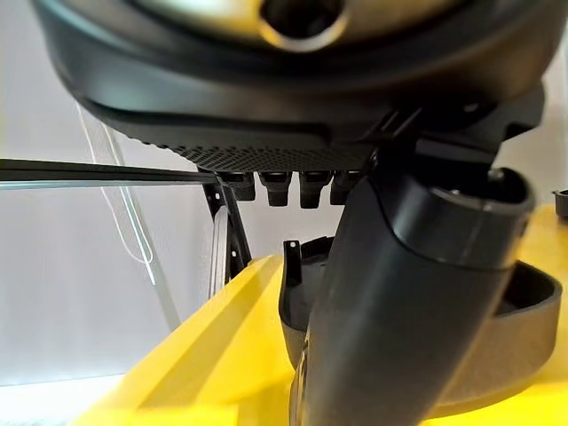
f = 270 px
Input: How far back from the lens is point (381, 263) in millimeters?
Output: 54 mm
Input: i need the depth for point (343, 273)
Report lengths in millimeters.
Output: 64 mm
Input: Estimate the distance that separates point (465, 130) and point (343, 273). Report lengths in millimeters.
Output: 39 mm
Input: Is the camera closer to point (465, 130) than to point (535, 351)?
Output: Yes
